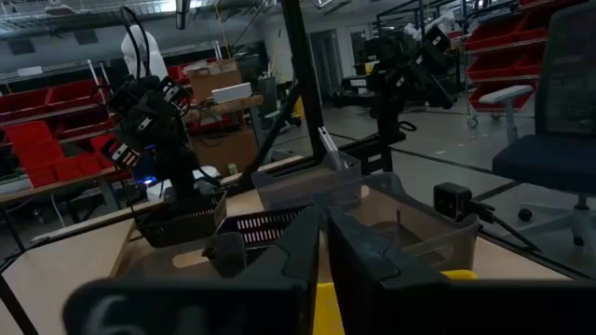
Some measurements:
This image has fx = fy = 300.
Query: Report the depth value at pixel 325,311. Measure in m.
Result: Estimated at 0.286 m.
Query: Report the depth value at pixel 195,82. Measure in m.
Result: Estimated at 2.303 m.
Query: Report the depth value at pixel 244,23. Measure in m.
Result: Estimated at 4.436 m.
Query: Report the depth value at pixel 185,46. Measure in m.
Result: Estimated at 4.115 m.
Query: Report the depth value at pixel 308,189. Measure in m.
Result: Estimated at 0.589 m.
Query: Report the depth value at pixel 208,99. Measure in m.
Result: Estimated at 2.260 m.
